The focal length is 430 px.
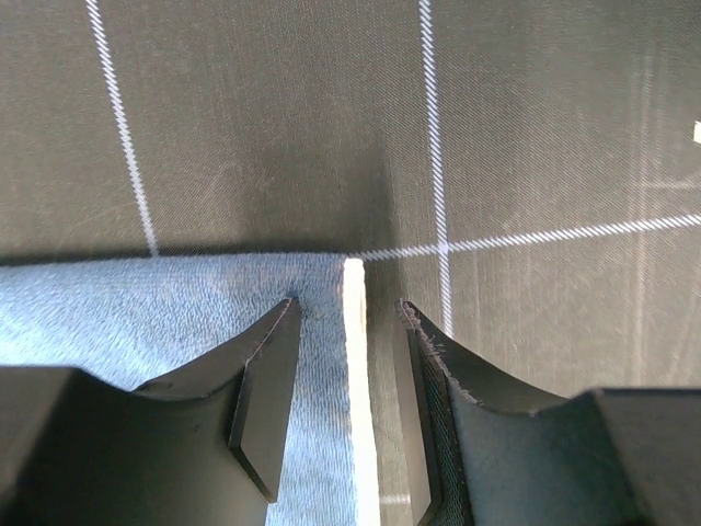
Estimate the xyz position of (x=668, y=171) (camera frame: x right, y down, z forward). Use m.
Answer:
(0.104, -0.030, 0.139)

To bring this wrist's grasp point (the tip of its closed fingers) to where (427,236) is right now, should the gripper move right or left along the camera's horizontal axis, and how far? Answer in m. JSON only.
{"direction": "right", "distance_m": 0.029}

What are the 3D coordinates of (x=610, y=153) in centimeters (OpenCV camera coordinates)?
(8.4, -3.5, 13.9)

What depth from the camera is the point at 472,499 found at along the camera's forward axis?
2.55 inches

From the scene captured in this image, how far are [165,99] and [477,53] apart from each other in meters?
0.102

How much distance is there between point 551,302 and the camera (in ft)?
0.503

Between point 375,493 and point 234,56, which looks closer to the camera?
point 234,56

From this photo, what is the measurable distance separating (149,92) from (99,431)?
134mm

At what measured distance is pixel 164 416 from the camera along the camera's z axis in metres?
0.046

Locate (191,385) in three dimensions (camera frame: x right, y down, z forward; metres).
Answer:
(-0.027, 0.020, 0.071)

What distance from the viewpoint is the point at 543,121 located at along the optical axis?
13.7 cm

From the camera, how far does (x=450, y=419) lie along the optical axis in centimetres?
7.0

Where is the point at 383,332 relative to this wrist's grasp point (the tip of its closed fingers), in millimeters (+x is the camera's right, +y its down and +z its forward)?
(15, 8, 11)

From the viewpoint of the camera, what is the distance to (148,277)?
0.514 feet

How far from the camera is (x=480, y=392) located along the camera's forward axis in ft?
0.242

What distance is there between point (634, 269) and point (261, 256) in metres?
0.131

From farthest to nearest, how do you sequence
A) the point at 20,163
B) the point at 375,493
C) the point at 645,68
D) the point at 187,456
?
the point at 375,493
the point at 20,163
the point at 645,68
the point at 187,456

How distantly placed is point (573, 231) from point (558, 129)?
0.035 metres

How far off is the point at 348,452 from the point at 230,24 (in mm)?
159

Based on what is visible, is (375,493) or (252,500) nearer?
(252,500)

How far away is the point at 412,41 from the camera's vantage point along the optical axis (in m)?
0.133

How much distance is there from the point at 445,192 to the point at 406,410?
72mm

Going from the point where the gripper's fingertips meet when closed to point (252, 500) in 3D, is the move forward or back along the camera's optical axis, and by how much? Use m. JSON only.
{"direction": "back", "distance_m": 0.062}

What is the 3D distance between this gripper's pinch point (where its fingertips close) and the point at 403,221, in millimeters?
38

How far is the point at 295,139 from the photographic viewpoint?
0.471 feet

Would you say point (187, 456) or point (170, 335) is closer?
point (187, 456)

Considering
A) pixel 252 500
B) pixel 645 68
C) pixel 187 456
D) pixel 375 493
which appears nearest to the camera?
pixel 187 456
